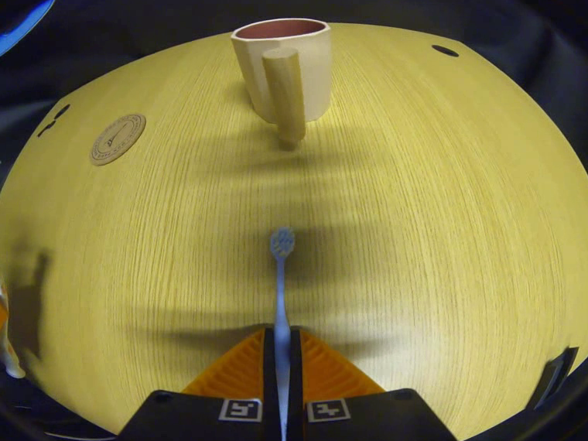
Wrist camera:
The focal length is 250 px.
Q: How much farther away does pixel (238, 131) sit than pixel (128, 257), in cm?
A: 4.5 centimeters.
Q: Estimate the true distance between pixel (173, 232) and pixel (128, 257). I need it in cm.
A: 4.9 centimeters.
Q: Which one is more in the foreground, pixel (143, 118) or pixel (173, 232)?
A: Pixel (173, 232).
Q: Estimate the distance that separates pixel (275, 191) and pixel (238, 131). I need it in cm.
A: 8.4 centimeters.
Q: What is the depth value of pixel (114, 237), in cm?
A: 17.8 centimeters.
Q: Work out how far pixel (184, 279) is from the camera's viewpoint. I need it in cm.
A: 15.9 centimeters.
